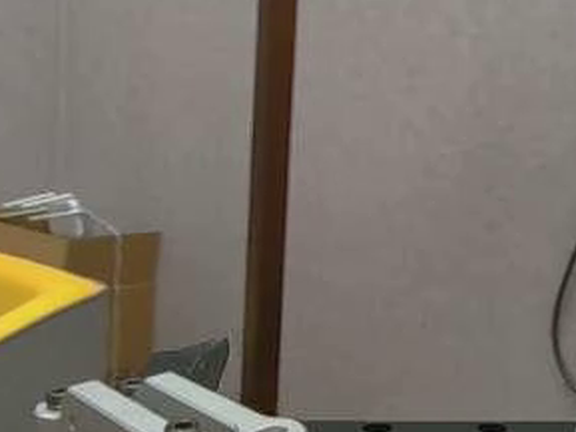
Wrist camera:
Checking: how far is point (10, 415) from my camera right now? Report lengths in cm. 163.9
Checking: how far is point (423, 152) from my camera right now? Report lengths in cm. 171.6
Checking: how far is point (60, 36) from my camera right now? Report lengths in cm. 261.4
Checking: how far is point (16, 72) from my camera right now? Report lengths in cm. 253.3
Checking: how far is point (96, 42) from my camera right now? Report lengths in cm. 249.4
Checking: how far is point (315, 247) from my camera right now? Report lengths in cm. 193.9
